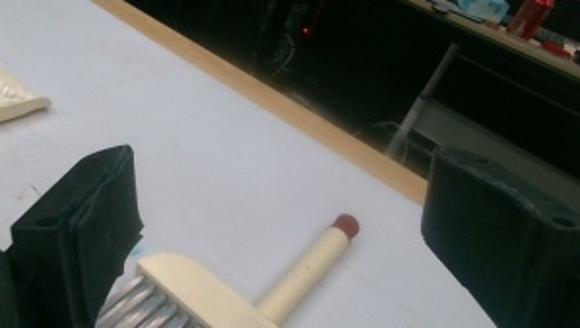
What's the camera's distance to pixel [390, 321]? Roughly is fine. 13in.
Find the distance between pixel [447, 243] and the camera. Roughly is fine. 4in.
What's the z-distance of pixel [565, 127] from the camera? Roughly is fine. 59in.
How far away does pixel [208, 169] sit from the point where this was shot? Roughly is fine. 15in.
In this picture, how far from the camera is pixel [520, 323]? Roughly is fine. 3in.
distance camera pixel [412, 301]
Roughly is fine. 14in.
